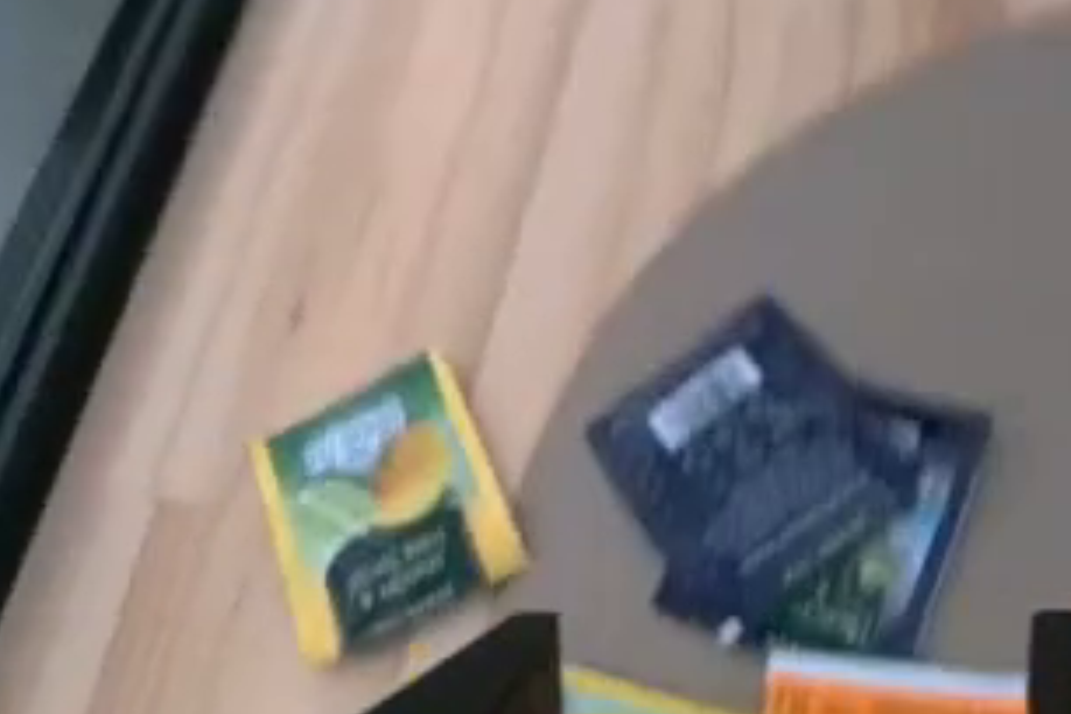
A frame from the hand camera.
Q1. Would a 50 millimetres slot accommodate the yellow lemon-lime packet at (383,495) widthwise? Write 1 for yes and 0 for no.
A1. 0

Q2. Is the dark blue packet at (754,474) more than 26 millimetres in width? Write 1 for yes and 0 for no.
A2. 1

